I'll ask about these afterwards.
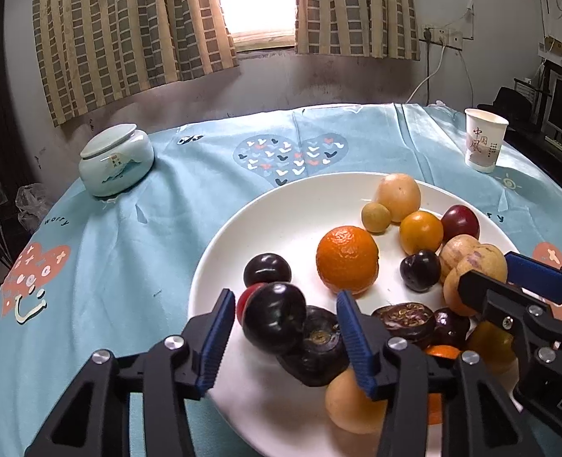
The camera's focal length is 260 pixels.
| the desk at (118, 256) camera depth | 23.4 cm |
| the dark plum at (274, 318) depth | 11.4 cm |
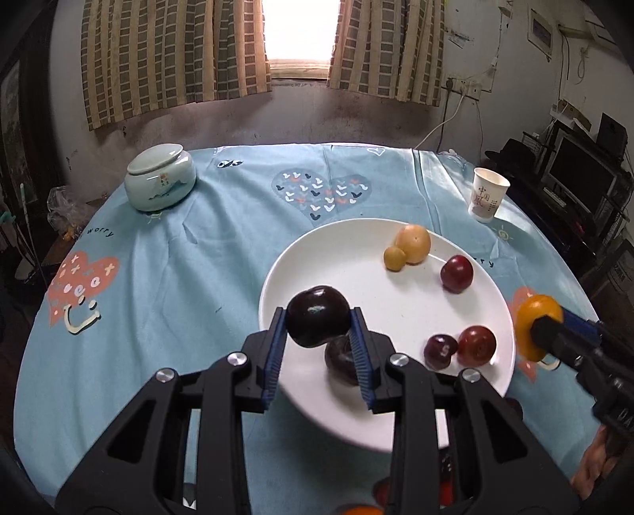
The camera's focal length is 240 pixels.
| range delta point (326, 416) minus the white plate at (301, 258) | -11.3 cm |
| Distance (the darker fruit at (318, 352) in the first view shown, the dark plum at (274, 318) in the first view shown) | 3.2 cm |
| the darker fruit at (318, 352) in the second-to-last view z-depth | 12.0 cm |
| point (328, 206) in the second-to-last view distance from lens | 23.8 cm |
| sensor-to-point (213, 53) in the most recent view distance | 57.1 cm |
